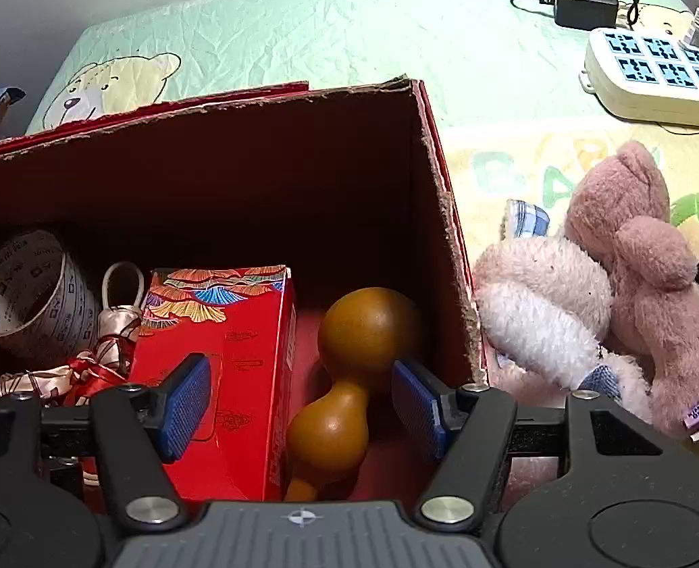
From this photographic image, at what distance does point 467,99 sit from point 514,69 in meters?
0.066

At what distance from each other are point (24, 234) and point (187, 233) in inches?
4.63

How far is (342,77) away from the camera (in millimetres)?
421

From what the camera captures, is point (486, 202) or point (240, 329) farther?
point (486, 202)

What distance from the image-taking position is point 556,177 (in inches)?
13.48

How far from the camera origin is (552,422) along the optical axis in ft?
0.295

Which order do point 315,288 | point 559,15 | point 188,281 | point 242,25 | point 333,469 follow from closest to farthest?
point 333,469 < point 188,281 < point 315,288 < point 559,15 < point 242,25

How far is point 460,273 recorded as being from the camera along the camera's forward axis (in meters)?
0.167

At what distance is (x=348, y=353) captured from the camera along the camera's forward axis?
0.242 meters

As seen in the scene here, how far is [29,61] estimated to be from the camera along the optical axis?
0.571 meters

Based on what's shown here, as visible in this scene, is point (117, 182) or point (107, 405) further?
point (117, 182)

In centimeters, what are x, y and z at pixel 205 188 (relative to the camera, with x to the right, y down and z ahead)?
(-7.9, -5.2, 26.5)

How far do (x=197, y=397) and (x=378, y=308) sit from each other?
0.138m

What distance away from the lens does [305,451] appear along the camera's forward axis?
22.8 cm

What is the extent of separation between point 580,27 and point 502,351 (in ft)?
1.447

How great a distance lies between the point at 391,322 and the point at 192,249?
0.478 ft

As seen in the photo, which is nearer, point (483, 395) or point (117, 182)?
point (483, 395)

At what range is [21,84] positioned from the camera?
602 mm

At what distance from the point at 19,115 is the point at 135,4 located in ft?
0.931

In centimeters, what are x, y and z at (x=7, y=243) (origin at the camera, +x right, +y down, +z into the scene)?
(-23.0, -2.3, 28.4)

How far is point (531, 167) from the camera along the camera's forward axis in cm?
35.0

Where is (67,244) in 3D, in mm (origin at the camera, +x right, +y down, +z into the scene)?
(-177, -23, 282)

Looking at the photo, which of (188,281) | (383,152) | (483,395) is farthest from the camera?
(188,281)
